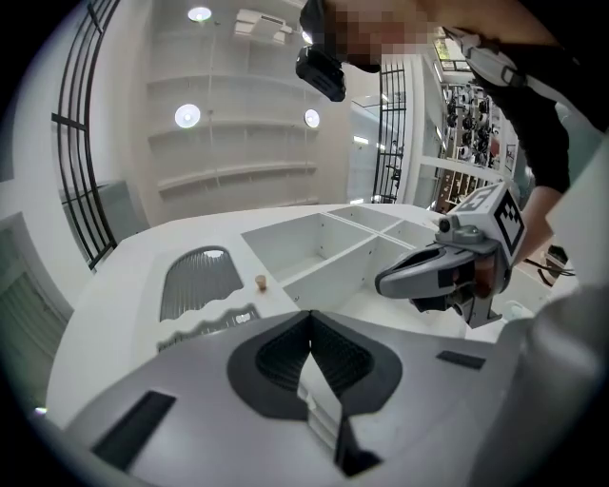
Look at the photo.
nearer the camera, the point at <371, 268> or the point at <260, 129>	point at <371, 268>
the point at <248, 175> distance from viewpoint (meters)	3.80
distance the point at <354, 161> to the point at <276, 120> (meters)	3.02
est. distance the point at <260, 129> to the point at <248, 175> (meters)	1.39
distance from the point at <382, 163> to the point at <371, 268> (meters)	4.95
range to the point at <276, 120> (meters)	3.44
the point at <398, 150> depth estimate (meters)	3.24
